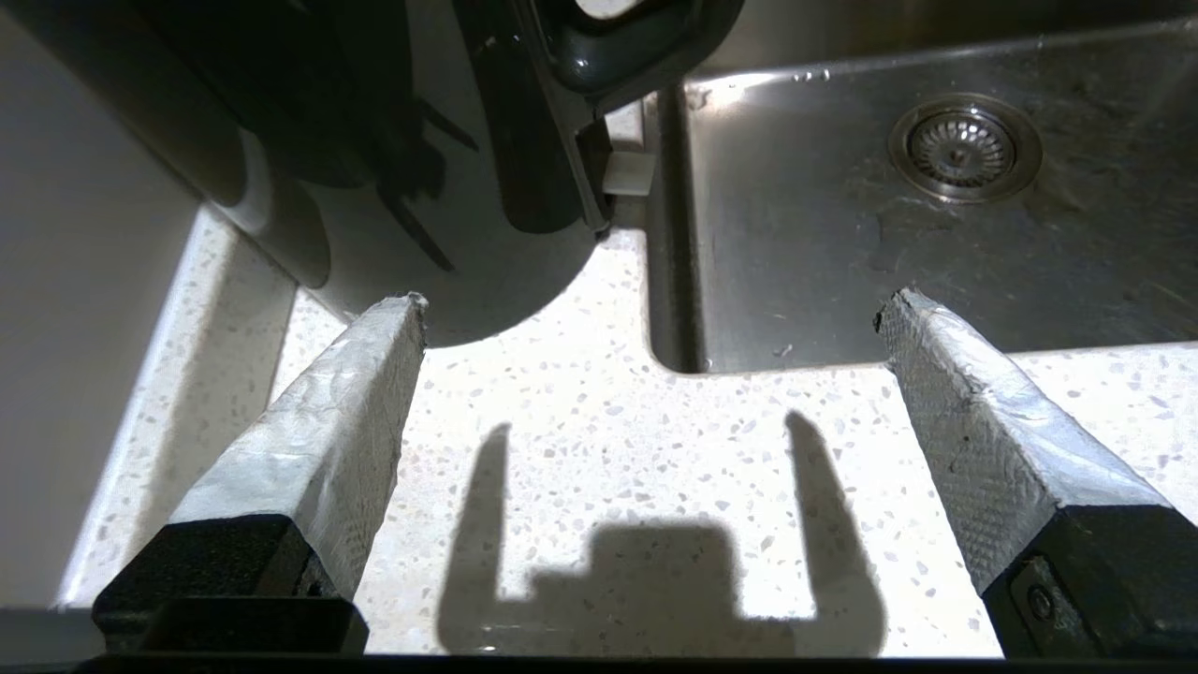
### Suppose the handle stays put and the round drain gets nudged away from it. Seen from the camera, does the round drain slide right or left?
A: right
B: left
A: right

### In a photo editor, should I drag the handle left or right to bring it horizontally closer to the round drain?
A: right
B: left
A: right

